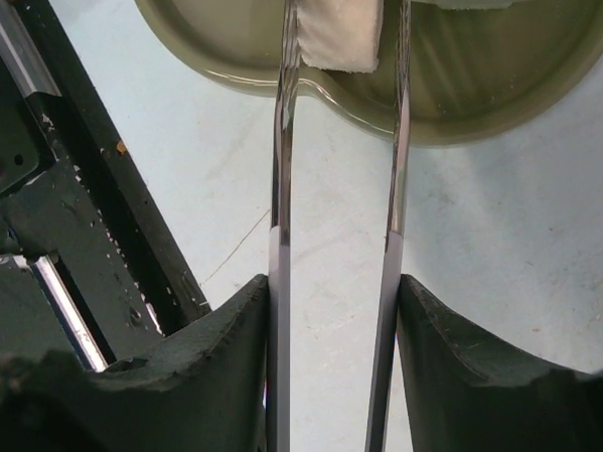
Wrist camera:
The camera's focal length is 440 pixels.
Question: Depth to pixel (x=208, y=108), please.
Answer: 24.7 cm

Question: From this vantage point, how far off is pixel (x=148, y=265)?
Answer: 27.4 cm

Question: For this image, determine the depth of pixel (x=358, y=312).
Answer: 23.8 cm

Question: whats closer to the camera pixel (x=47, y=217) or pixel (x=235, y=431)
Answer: Pixel (x=235, y=431)

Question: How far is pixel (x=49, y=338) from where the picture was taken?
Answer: 28.7 cm

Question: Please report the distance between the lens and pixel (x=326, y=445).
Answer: 25.2 cm

